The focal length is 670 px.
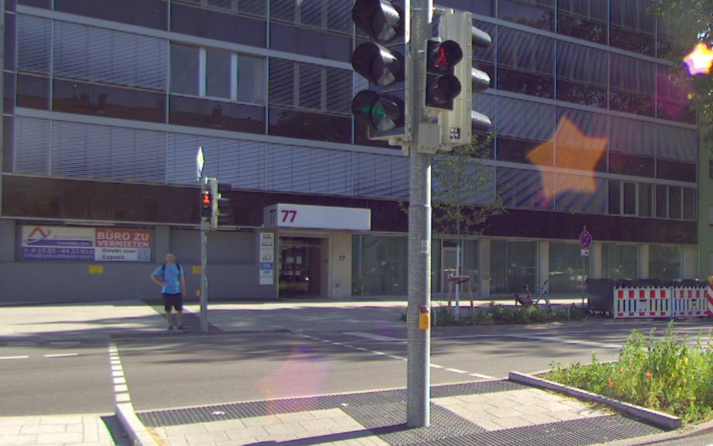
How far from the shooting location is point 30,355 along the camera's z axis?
1163cm

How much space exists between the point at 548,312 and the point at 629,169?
1738 cm

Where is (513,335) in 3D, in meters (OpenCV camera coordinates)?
(3.32, 2.28, 13.79)

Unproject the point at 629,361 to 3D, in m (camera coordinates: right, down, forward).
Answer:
(3.39, 1.65, 7.84)

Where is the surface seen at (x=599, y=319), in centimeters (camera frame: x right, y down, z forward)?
(746, 283, 1966)

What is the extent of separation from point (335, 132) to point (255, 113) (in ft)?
10.8

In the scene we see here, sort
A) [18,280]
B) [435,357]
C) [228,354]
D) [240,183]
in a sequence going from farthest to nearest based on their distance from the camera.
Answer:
[240,183] → [18,280] → [228,354] → [435,357]

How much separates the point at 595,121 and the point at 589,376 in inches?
1163

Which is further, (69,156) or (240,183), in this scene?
(240,183)

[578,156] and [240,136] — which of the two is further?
[578,156]

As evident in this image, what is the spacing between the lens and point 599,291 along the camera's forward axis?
21.8m

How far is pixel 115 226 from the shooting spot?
26.2m

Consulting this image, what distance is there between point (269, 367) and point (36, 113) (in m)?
18.5

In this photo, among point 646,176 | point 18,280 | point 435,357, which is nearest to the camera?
point 435,357

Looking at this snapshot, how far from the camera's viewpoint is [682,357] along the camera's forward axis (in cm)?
659

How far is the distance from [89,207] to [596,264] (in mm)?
24046

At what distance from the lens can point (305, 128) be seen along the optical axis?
2818cm

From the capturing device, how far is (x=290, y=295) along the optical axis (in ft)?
90.9

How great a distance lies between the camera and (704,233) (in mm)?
37786

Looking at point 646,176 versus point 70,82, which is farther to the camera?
point 646,176

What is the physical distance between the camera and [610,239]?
115 feet

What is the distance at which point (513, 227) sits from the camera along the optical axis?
104ft

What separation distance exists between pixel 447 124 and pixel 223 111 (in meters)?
22.1
